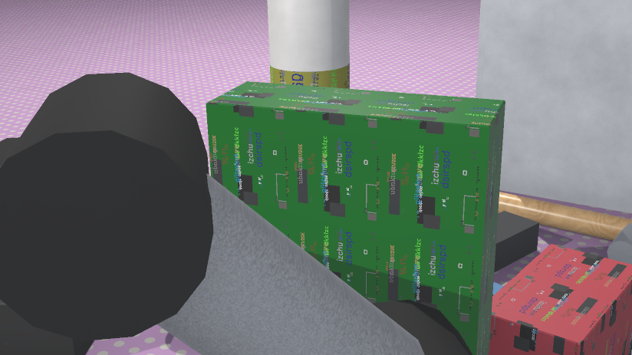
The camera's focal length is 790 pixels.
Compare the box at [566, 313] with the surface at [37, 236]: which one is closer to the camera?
the surface at [37, 236]
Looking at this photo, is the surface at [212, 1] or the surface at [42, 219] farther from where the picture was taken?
the surface at [212, 1]
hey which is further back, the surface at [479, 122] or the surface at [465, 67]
the surface at [465, 67]
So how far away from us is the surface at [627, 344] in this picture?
around 57.6 cm
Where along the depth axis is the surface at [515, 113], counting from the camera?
around 87.9 cm
